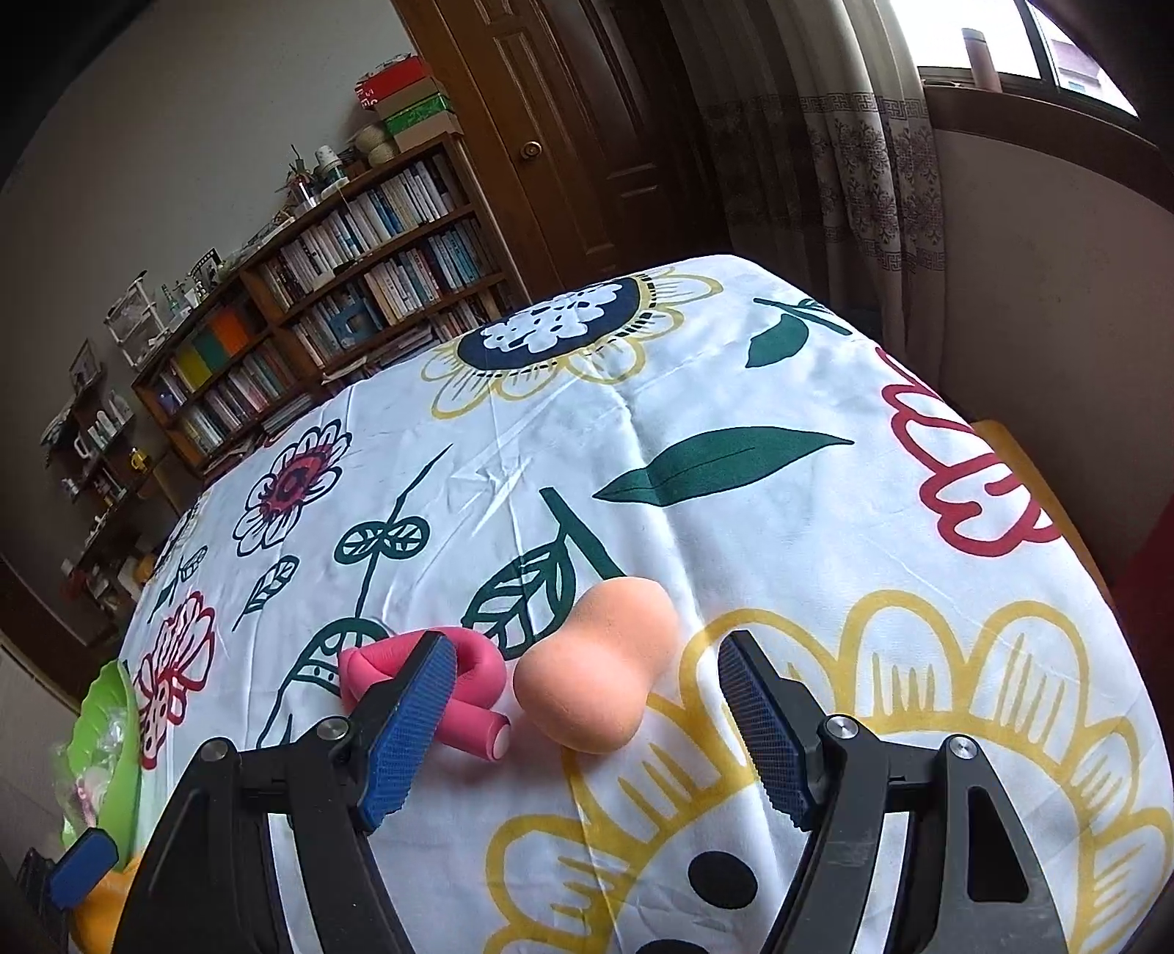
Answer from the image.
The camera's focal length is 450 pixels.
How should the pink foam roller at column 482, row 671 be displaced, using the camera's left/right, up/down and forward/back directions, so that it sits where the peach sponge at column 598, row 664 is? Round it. right 4 centimeters, then up 1 centimeter, then back 3 centimeters
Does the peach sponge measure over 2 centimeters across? yes
